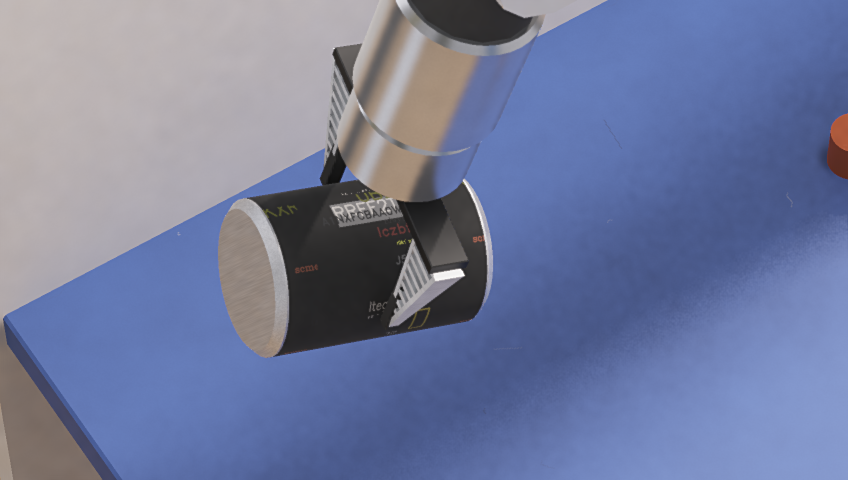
Depth-wise, of the point at (833, 168) and the point at (385, 37), the nearer is the point at (385, 37).
The range from the camera to the can at (337, 266) is 5.9ft.
Of the point at (375, 214) and the point at (847, 166), the one farther from the camera is the point at (847, 166).
The point at (560, 351) appears at a camera distance of 7.1ft.
